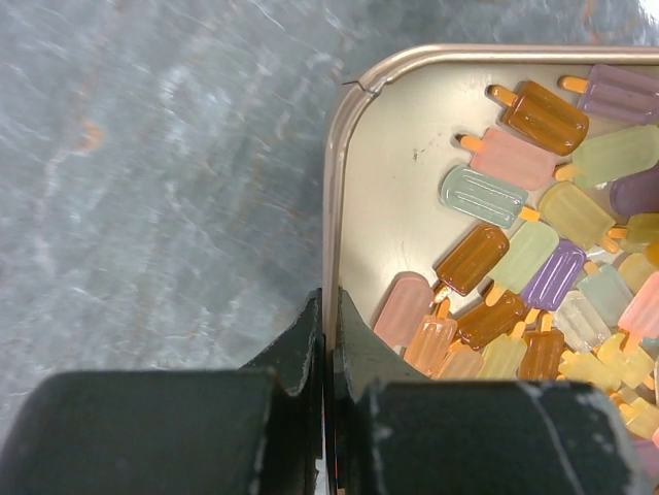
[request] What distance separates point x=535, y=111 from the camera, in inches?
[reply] ~6 inches.
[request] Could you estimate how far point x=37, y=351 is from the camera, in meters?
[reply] ~0.25 meters.
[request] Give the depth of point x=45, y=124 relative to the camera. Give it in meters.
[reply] ~0.23 meters.
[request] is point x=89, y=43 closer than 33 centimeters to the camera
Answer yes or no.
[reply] Yes.
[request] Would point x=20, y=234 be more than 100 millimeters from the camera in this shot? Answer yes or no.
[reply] Yes.
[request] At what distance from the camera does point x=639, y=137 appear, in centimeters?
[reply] ~16 centimeters.
